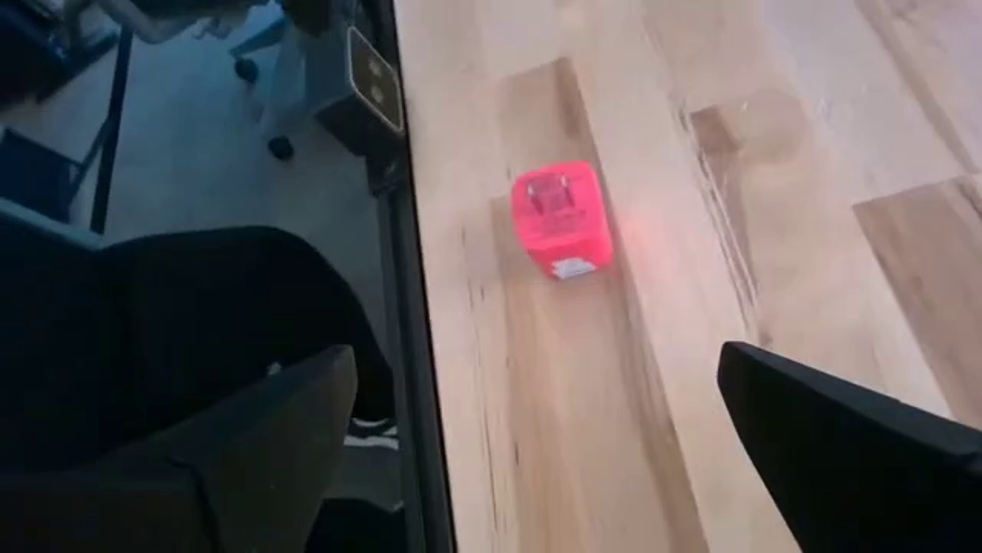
### For a two-finger grasp, how wide is the pink plug block near (557, 194)?
about 1.3 in

### What's the overall length of the pink plug block near (557, 194)?
about 1.9 in

### Please tell me the depth of the pink plug block near (557, 194) as seen from the camera.
about 7.6 in

